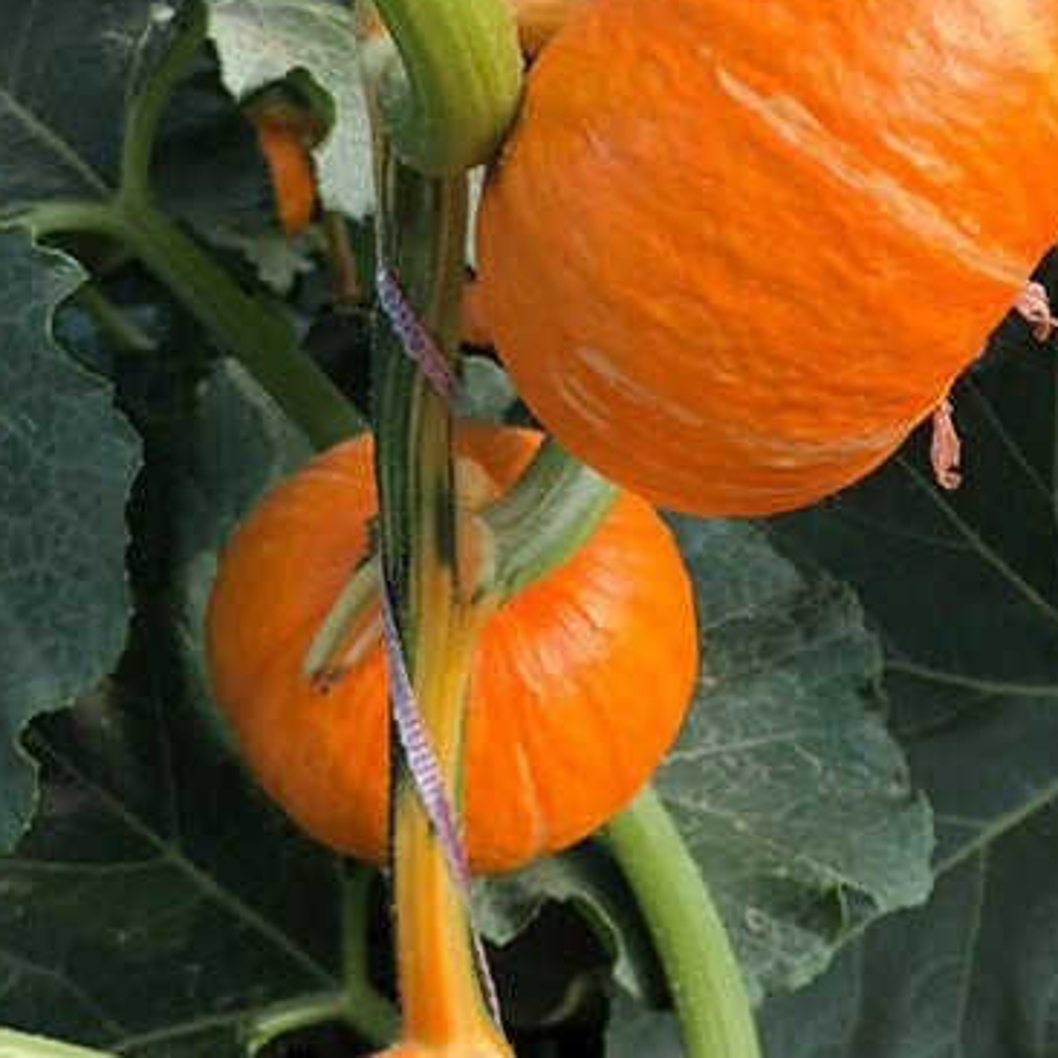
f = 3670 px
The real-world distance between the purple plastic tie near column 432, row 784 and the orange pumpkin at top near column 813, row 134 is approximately 18 cm.
